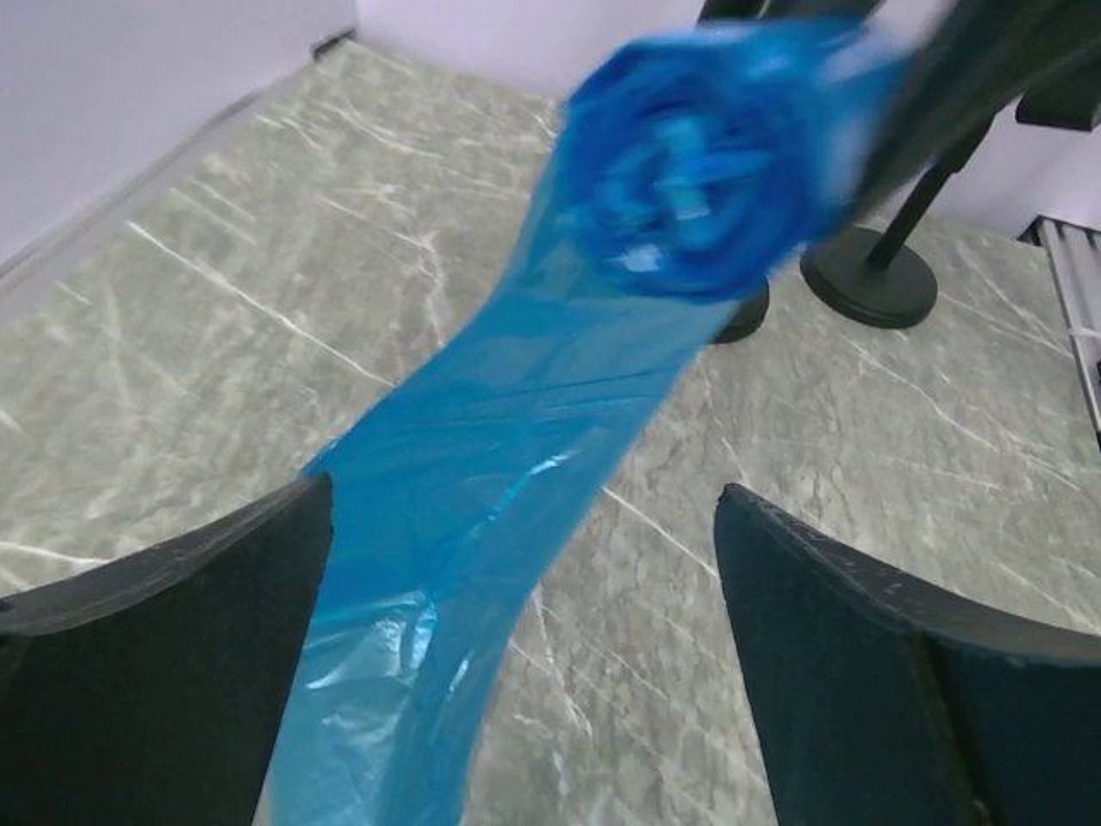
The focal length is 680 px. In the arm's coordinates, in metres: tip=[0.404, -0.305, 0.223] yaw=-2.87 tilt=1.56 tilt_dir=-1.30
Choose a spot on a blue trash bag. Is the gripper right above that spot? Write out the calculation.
Blue trash bag: pixel (713, 147)
Where the gripper would land: (489, 733)
Offset right in the picture: about 0.012 m
Offset up in the picture: about -0.019 m (measured in the arm's xy plane; from this camera angle, the point appears above the landing spot)
Picture right, in the arm's axes = (cos(yaw), sin(yaw)) = (cos(-2.87), sin(-2.87)) = (-0.963, -0.268)
Picture up, in the arm's axes = (-sin(yaw), cos(yaw)) = (0.268, -0.963)
Move = offset right * picture right + offset up * picture up = 0.012 * (-0.963, -0.268) + (-0.019) * (0.268, -0.963) = (-0.017, 0.015) m
Target = tip + move = (0.404, -0.305) + (-0.017, 0.015) = (0.387, -0.290) m
Distance to move = sqrt((-0.017)^2 + 0.015^2) = 0.023 m
Lined up (within 0.02 m)? 0.023 >= 0.02, so no
